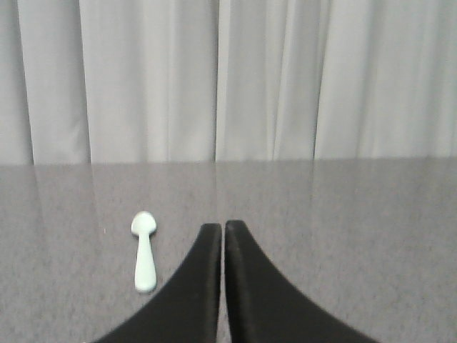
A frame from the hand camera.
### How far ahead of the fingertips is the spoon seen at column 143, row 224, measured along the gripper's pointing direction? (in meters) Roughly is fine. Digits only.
0.30

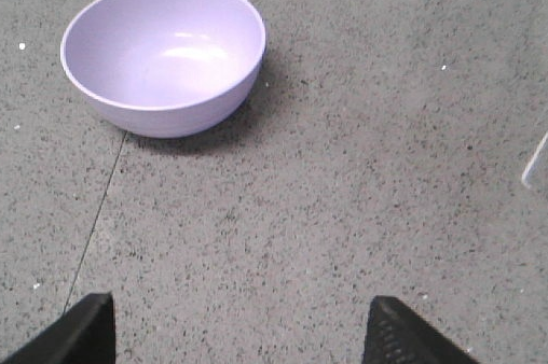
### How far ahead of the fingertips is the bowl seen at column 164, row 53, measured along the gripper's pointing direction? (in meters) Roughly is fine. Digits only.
0.32

